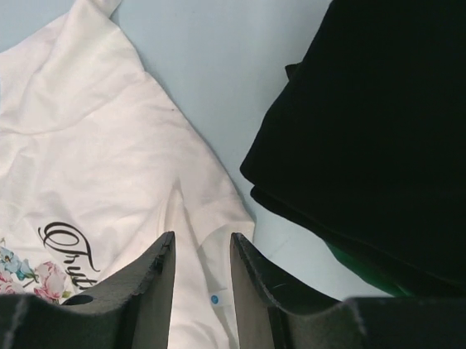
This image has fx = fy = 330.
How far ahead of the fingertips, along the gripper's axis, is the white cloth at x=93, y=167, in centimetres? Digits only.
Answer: 17.8
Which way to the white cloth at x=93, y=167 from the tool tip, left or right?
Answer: left
